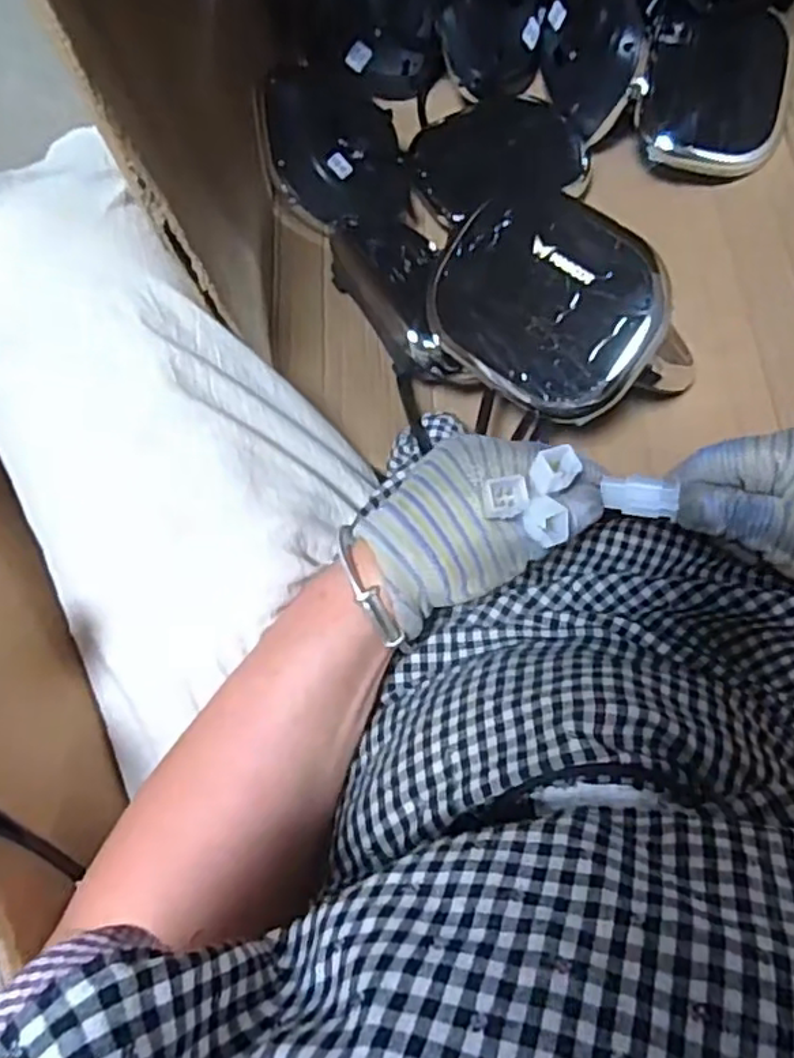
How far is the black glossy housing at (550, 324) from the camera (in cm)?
46.8
